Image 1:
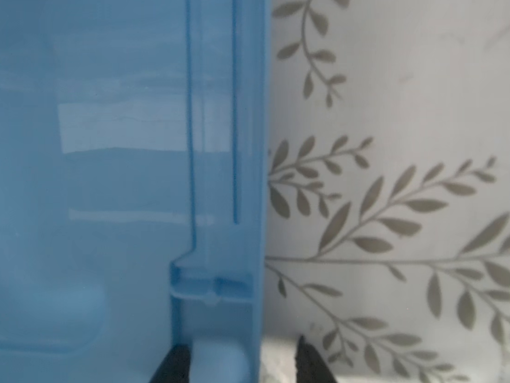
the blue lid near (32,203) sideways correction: Left 6.1 cm.
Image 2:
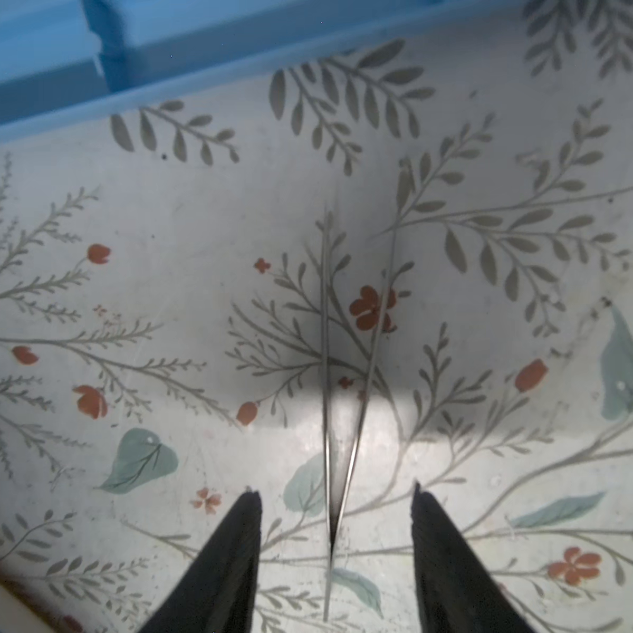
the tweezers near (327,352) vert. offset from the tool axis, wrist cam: Up 3.0 cm.
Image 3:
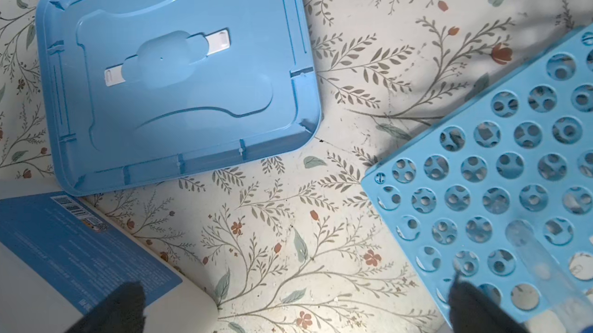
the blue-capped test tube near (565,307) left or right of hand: Right.
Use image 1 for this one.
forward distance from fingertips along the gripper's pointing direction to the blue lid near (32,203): 1.9 cm.
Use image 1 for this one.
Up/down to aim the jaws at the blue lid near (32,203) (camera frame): Up.
